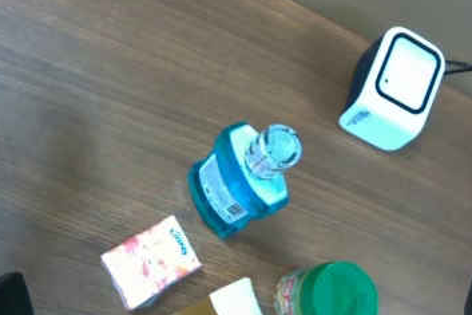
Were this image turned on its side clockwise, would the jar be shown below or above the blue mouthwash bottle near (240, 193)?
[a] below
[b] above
a

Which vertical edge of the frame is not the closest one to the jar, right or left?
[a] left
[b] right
a

